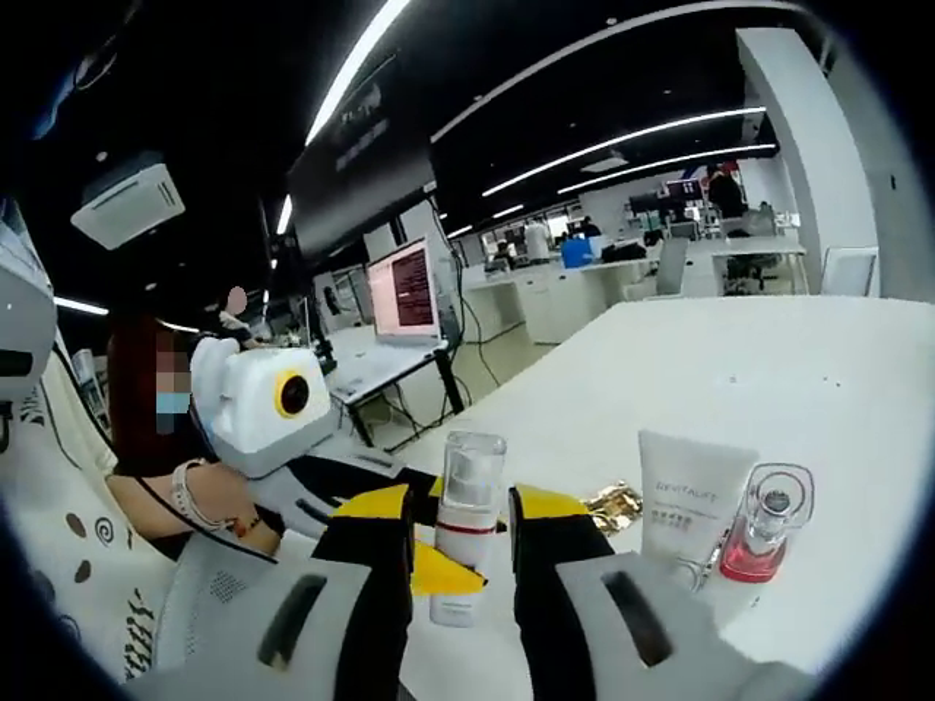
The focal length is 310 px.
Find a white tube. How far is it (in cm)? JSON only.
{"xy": [693, 481], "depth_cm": 9.9}
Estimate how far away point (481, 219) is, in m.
5.159
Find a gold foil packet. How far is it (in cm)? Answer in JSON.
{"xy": [615, 507], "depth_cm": 27.6}
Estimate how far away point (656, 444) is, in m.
0.114
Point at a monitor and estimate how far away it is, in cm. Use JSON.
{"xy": [401, 285], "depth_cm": 74.5}
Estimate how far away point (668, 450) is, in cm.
10.9
